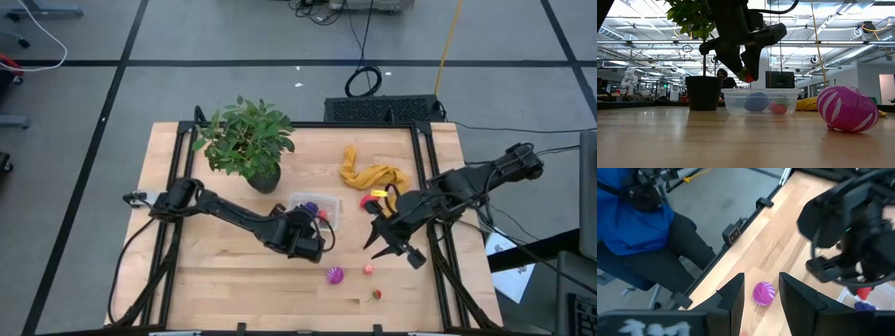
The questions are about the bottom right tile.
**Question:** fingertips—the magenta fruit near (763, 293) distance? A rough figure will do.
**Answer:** roughly 240 mm

